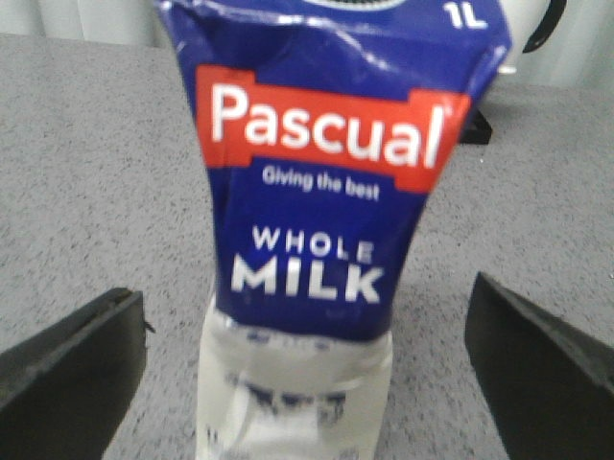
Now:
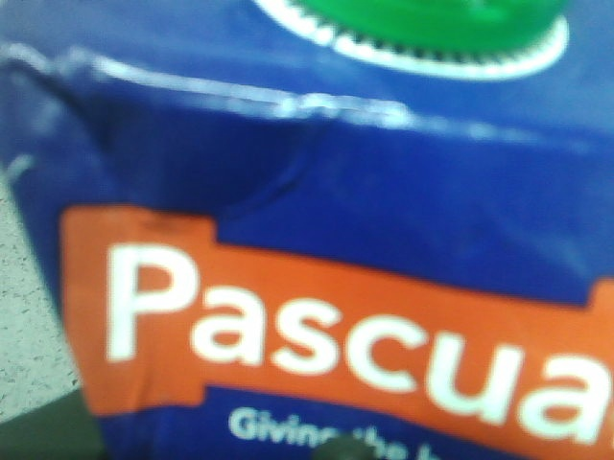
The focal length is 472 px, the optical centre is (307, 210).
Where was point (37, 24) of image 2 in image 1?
out of view
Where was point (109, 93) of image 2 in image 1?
moved
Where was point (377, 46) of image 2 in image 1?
out of view
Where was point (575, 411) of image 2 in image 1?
moved
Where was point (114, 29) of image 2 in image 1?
out of view
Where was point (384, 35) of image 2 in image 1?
out of view
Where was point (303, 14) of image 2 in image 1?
out of view
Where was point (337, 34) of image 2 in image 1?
out of view
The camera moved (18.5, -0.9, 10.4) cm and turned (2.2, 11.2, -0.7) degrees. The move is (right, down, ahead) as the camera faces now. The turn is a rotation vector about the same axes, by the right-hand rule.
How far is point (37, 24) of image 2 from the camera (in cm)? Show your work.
Same point in image 1: out of view, so can't triangulate
Depth by eye ~ 3.1 cm
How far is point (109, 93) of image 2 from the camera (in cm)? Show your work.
Same point in image 1: it moved, so can't triangulate
Depth by eye ~ 2.9 cm
